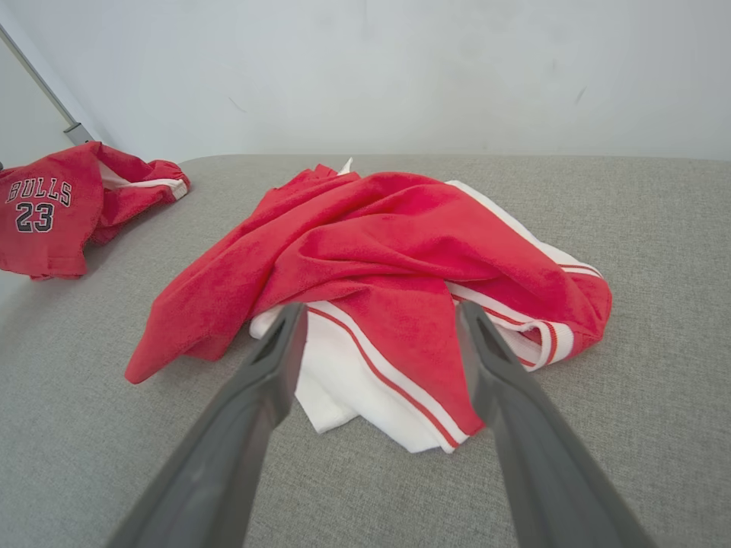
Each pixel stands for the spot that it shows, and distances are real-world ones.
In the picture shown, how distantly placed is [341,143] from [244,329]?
0.448 meters

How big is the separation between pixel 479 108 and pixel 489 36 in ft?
0.287

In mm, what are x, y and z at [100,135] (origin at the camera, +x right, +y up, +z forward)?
(-658, 345, 948)

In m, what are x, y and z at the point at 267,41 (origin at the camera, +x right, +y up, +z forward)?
(-0.147, 0.349, 0.560)

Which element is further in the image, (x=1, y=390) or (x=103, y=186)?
(x=103, y=186)

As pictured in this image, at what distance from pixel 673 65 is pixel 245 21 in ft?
1.836

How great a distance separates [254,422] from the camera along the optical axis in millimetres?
72

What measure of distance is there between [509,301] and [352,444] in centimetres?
11.6

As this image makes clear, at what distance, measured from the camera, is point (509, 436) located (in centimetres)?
7.1

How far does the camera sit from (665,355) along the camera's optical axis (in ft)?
0.598

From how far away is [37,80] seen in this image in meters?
0.833

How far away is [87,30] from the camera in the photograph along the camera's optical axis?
71.2cm

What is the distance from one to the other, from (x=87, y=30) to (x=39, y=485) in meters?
0.819

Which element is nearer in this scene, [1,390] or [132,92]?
[1,390]

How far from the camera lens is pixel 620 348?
0.191 meters

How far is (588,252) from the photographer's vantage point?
0.794 ft

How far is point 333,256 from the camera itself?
21.4 centimetres

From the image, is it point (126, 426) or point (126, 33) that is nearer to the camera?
point (126, 426)

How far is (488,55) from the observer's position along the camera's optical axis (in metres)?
0.434

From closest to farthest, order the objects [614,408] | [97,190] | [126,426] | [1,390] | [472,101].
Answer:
[614,408], [126,426], [1,390], [97,190], [472,101]

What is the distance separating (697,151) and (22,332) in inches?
29.66

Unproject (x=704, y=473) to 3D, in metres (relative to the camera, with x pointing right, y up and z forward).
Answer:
(0.147, -0.087, 0.146)

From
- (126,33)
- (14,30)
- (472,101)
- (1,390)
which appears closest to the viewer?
(1,390)
